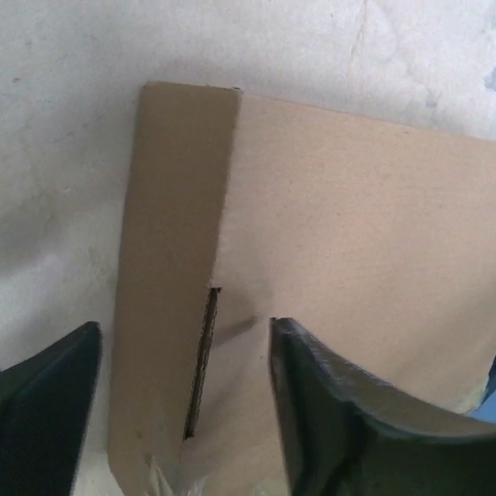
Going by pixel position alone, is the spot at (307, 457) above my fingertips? Nope
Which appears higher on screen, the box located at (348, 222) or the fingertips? The box located at (348, 222)
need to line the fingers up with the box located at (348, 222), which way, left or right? Right
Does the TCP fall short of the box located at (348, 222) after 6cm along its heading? Nope
